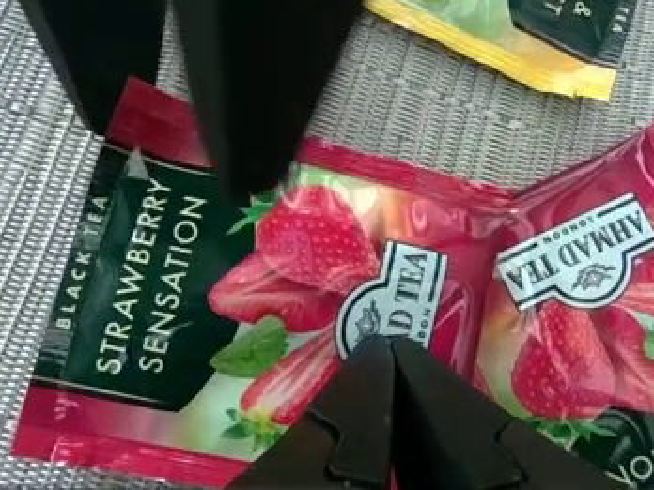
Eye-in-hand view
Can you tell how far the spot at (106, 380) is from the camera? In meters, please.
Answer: About 0.099 m.
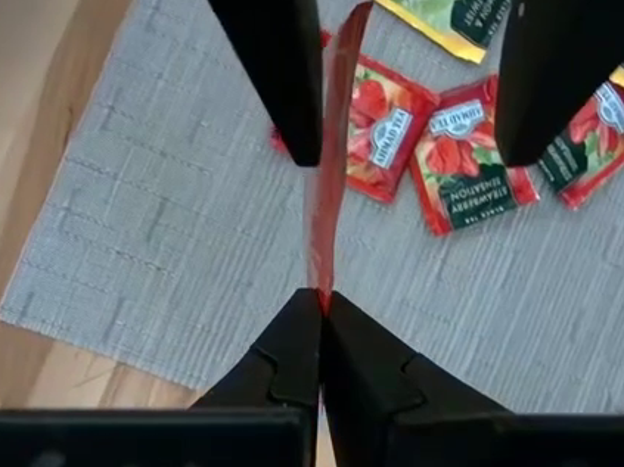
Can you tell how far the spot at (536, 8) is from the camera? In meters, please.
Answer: About 0.071 m.
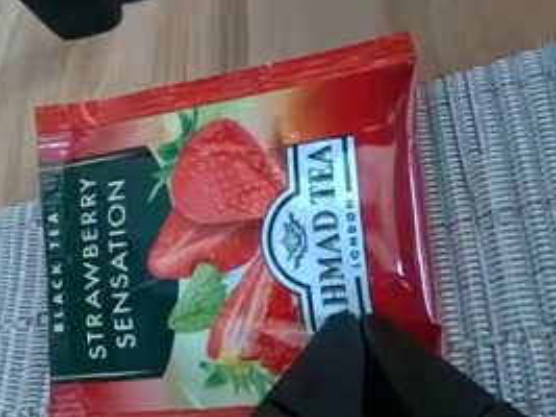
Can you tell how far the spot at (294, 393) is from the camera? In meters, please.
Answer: About 0.075 m.
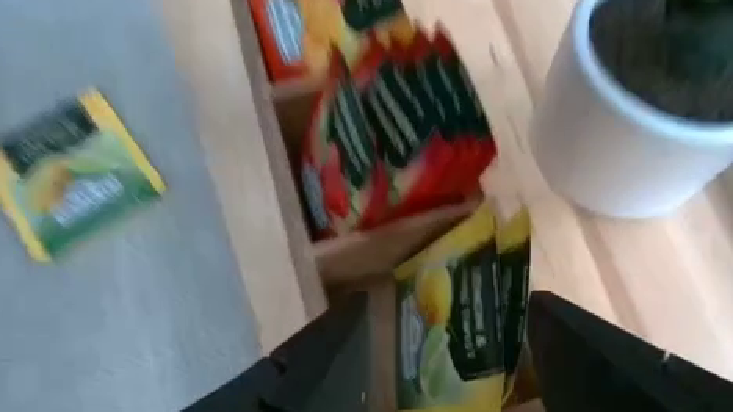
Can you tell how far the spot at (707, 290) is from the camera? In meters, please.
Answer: About 0.223 m.
